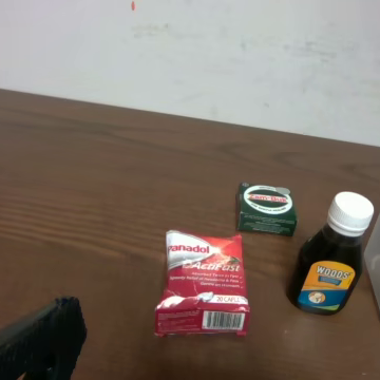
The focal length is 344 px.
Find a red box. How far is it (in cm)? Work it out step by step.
Pixel: (204, 284)
Edges: (203, 236), (203, 333)
Apparent size = 333 - 236 = 97 px
True size: about 7.8 cm
Distance from the camera = focal length * true size / apparent size = 344 * 7.8 / 97 = 27.7 cm
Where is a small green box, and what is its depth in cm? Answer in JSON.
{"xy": [266, 207], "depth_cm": 37.4}
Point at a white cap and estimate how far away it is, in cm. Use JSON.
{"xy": [352, 212], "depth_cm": 23.9}
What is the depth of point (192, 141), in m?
0.538
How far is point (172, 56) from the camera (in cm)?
55.2
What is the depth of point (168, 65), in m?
0.562
